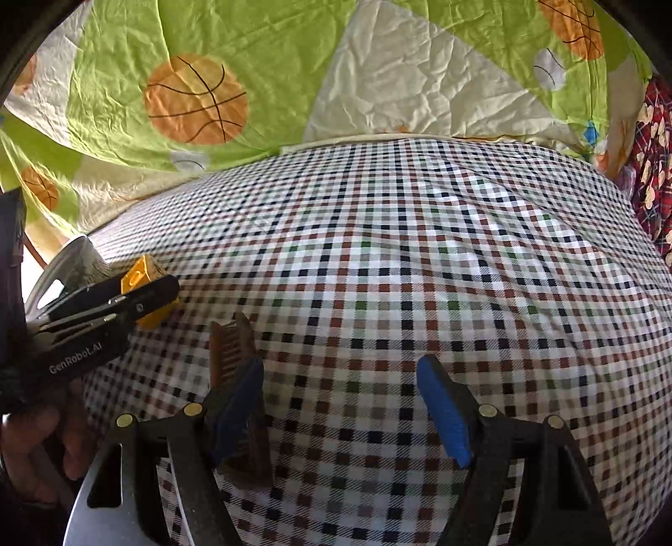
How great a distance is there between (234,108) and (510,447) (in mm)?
391

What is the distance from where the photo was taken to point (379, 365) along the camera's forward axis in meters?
0.128

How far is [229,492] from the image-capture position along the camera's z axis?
0.092m

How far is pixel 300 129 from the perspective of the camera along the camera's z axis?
29.5cm

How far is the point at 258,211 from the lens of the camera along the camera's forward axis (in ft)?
0.801

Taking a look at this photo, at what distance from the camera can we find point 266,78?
226 millimetres

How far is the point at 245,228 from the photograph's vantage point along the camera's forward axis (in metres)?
0.230

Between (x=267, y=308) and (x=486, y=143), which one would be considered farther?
(x=486, y=143)

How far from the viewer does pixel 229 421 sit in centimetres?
7.1

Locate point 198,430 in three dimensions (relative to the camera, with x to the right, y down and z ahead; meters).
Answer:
(-0.043, 0.044, 0.063)

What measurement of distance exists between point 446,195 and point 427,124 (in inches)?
5.87

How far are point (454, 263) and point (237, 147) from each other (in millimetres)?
329

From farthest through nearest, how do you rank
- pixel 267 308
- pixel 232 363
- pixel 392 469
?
1. pixel 267 308
2. pixel 232 363
3. pixel 392 469

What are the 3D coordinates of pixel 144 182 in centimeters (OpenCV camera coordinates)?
(-36.1, -19.9, 34.7)

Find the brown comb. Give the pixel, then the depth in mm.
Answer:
[228,353], 129 mm

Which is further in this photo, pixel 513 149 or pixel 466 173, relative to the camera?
pixel 513 149

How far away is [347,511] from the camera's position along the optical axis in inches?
3.28

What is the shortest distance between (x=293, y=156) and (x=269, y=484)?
0.364 m
